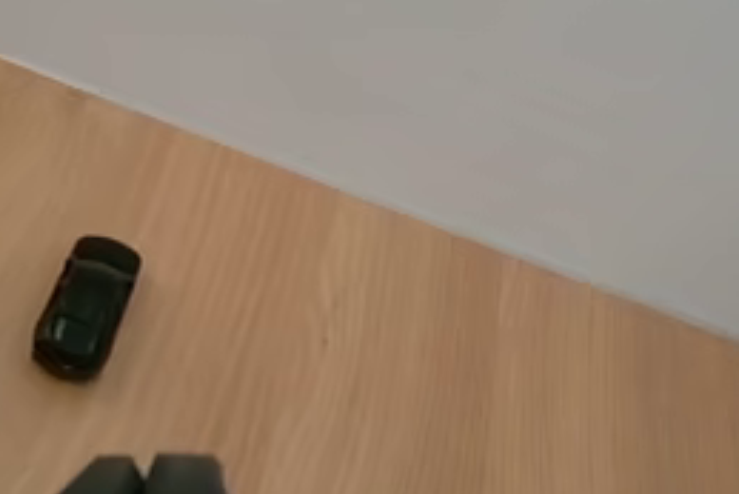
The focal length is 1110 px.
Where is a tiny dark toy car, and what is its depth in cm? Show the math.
Position in the image: (89, 309)
Opposite edges: (52, 296), (122, 322)
Span in pixels = √((122 − 52)² + (322 − 296)²) = 75 px
True span ≈ 2.7 cm
Distance from the camera = focal length × true span / span in pixels = 1110 × 2.7 / 75 = 40.0 cm
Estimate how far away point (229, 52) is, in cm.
49.3
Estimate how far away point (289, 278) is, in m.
0.474
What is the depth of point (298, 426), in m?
0.418
